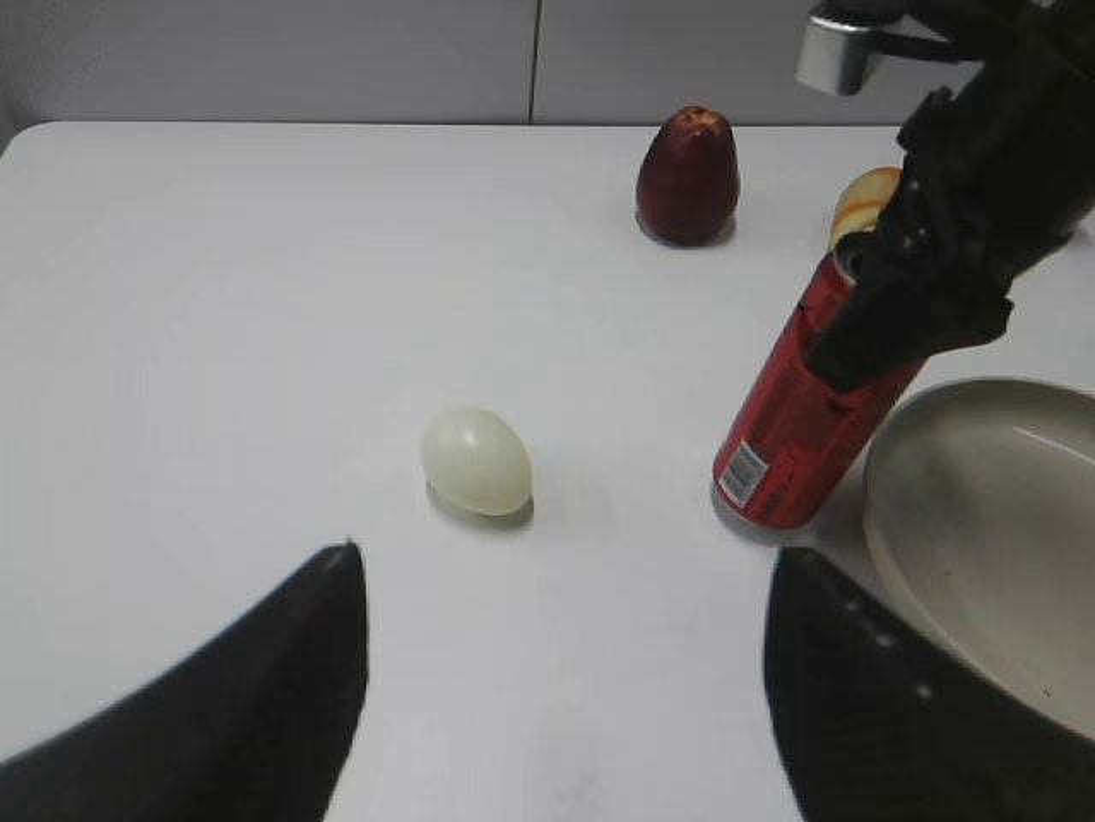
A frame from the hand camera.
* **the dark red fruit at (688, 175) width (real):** 6.4 cm.
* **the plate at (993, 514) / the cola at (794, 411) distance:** 13.6 cm.
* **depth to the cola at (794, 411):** 33.8 cm.
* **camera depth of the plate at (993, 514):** 40.0 cm.
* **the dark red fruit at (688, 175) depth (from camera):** 51.6 cm.
